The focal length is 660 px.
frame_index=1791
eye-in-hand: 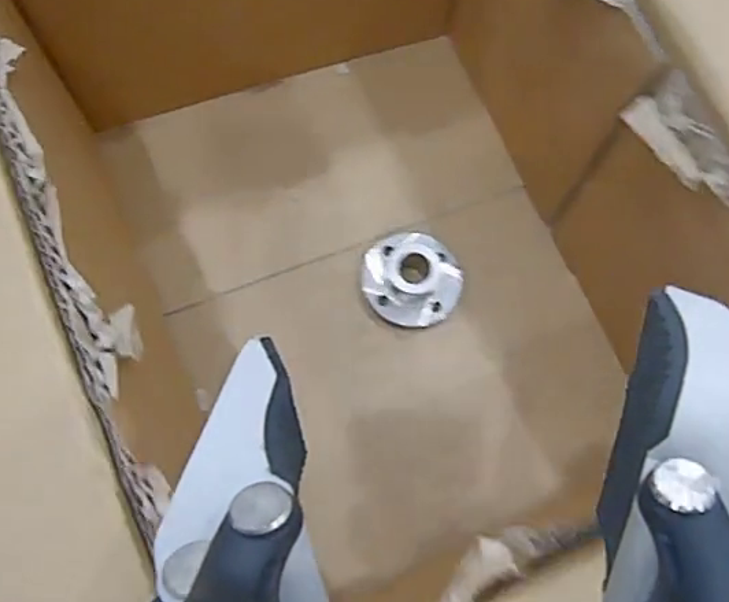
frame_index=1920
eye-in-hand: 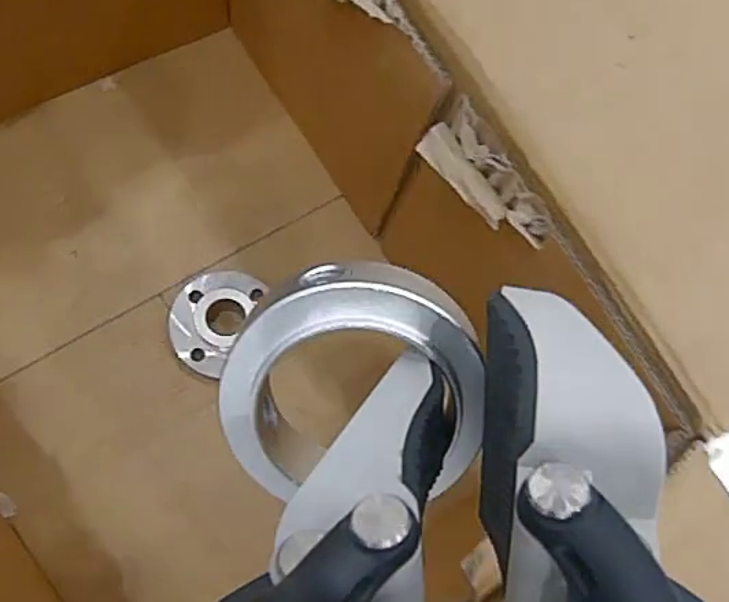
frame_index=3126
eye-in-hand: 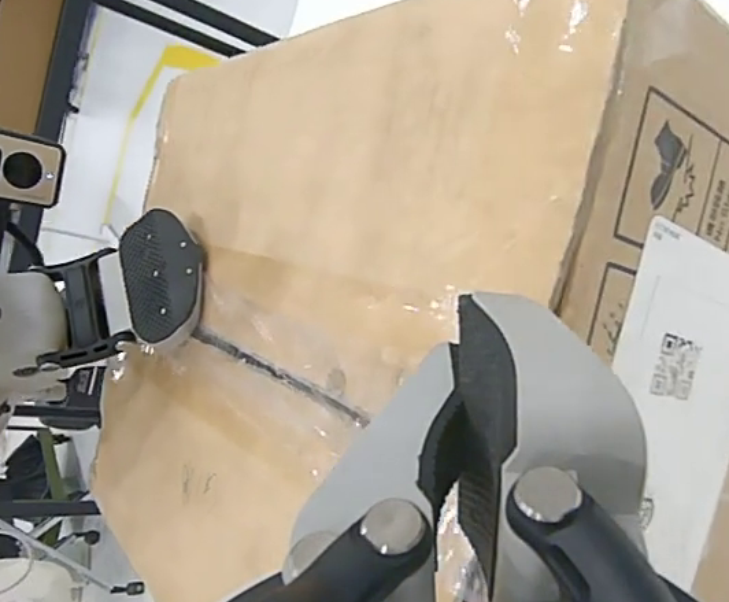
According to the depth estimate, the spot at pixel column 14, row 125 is 33.6 inches from the camera.
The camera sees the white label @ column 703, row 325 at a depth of 6.9 inches.
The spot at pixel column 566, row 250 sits 5.5 inches from the camera.
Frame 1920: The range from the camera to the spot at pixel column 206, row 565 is 12.9 inches.
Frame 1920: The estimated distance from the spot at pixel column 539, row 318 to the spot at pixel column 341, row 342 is 10.1 inches.
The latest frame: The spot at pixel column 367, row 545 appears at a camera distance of 3.2 inches.
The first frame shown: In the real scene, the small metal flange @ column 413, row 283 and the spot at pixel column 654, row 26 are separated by 7.4 inches, point to point.
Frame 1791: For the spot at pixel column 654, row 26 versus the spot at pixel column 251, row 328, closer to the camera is the spot at pixel column 654, row 26.
